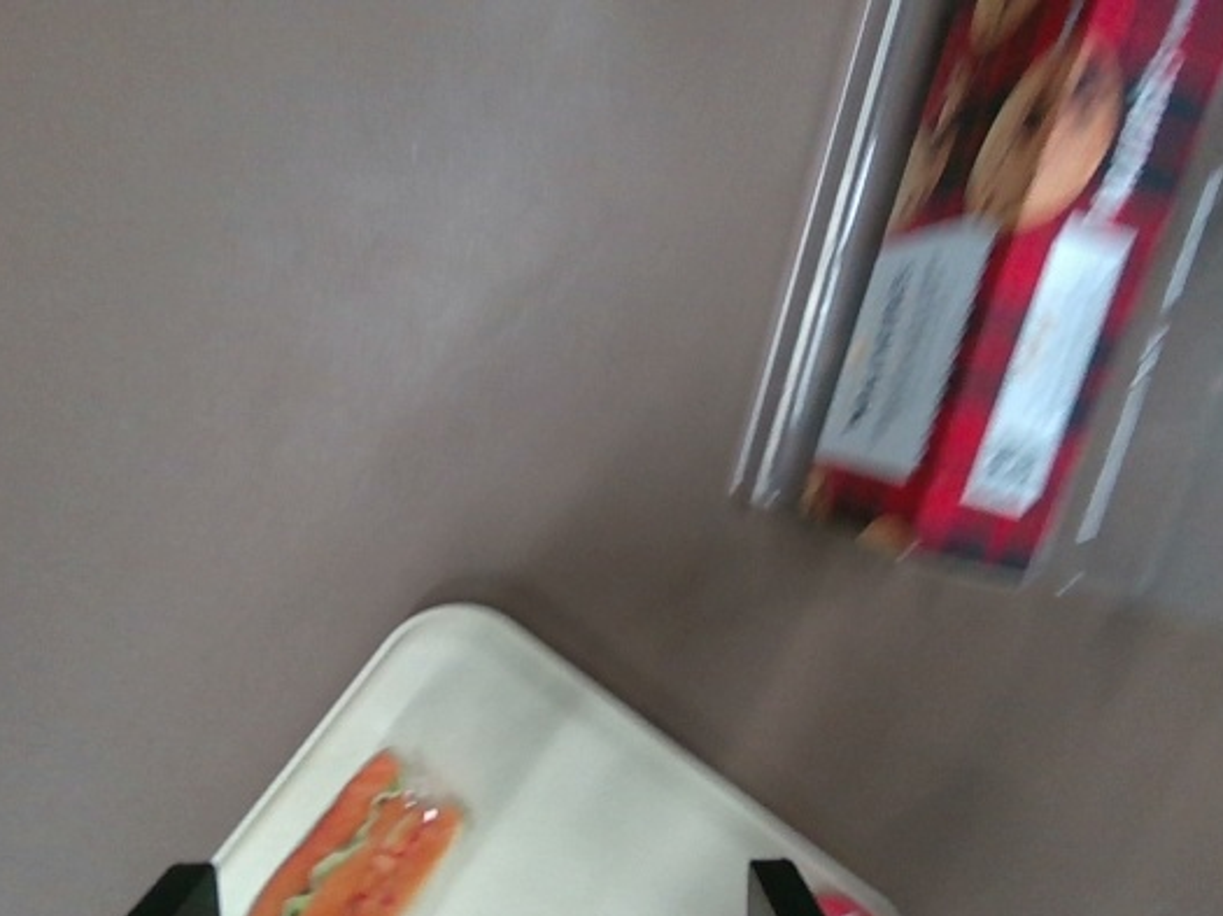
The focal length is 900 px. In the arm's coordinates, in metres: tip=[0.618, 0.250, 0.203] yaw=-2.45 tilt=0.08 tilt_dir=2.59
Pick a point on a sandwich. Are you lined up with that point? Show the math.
Sandwich: at (343, 903)
Going straight down, the gripper lands at: (513, 592)
Error right in the picture ≈ -0.061 m
Error up in the picture ≈ -0.095 m
Picture right, in the arm's axes = (cos(yaw), sin(yaw)) = (cos(-2.45), sin(-2.45)) = (-0.770, -0.638)
Picture up, in the arm's axes = (-sin(yaw), cos(yaw)) = (0.638, -0.770)
Move = error right × picture right + error up × picture up = -0.061 × (-0.770, -0.638) + (-0.095) × (0.638, -0.770) = (-0.014, 0.112) m
Goal = tip + move = (0.618, 0.250) + (-0.014, 0.112) = (0.604, 0.362) m
Length of the move = √((-0.014)² + 0.112²) = 0.113 m
Lined up (within 0.02 m)? 0.113 ≥ 0.02, so no
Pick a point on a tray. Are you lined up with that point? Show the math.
Tray: at (609, 816)
Going straight down, the gripper lands at: (513, 592)
Error right in the picture ≈ 0.038 m
Error up in the picture ≈ -0.097 m
Picture right, in the arm's axes = (cos(yaw), sin(yaw)) = (cos(-2.45), sin(-2.45)) = (-0.770, -0.638)
Picture up, in the arm's axes = (-sin(yaw), cos(yaw)) = (0.638, -0.770)
Move = error right × picture right + error up × picture up = 0.038 × (-0.770, -0.638) + (-0.097) × (0.638, -0.770) = (-0.091, 0.050) m
Goal = tip + move = (0.618, 0.250) + (-0.091, 0.050) = (0.527, 0.300) m
Length of the move = √((-0.091)² + 0.050²) = 0.104 m
Lined up (within 0.02 m)? 0.104 ≥ 0.02, so no
